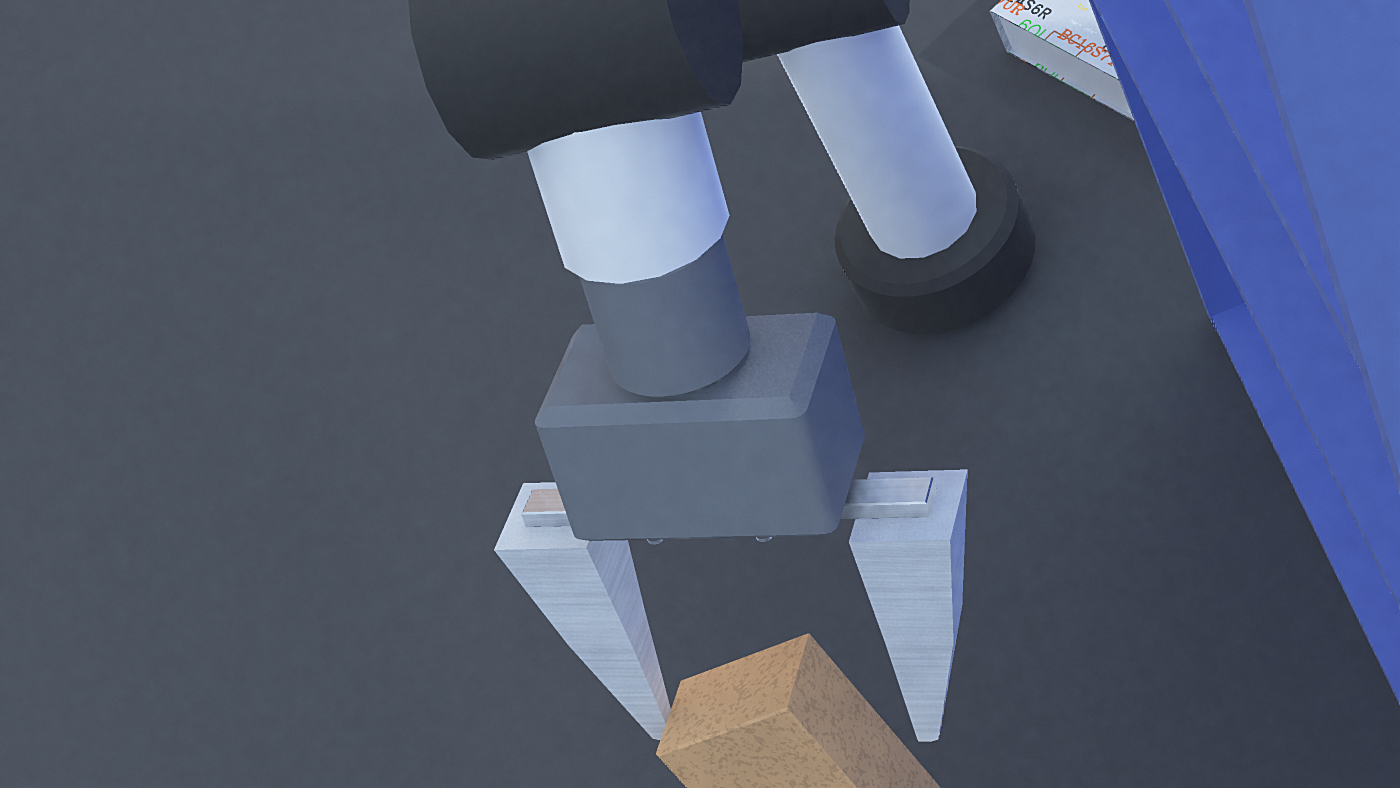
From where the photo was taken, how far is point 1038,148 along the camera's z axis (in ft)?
3.97

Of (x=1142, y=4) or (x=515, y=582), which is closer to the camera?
(x=1142, y=4)

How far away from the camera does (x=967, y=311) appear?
3.785ft

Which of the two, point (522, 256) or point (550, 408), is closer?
point (550, 408)

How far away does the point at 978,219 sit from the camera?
1.15m

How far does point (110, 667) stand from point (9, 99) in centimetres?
43.0

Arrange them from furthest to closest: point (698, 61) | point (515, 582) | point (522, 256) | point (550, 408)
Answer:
point (522, 256), point (515, 582), point (550, 408), point (698, 61)

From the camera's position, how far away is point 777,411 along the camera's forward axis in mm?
750

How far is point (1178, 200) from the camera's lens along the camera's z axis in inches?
41.40

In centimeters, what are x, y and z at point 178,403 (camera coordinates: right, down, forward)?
(-25.8, 0.5, 132.4)

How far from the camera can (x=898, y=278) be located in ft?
3.77

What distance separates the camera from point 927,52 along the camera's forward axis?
127.3 cm

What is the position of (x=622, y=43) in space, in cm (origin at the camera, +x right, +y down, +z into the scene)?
(-2.0, -8.8, 67.6)

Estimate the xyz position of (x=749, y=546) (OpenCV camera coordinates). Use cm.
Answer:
(2.1, 6.5, 113.8)

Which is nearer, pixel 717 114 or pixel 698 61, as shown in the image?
pixel 698 61

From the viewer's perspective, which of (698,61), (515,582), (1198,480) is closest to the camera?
(698,61)

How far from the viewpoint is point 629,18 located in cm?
67.4

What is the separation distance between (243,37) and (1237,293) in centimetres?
62.5

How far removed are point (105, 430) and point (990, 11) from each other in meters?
0.48

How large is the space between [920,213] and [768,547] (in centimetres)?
15.5

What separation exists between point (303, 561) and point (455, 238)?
0.616 feet

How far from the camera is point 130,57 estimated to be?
4.942ft

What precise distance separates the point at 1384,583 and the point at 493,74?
18.42 inches
